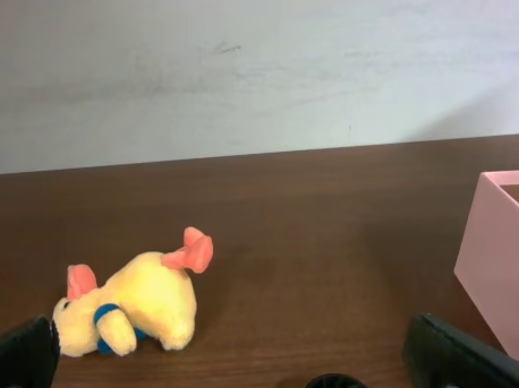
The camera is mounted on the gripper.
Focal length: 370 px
To bring the tool in line with the plush animal, nudge it left.
The distance from the camera to the plush animal comes out to 28.3 centimetres.
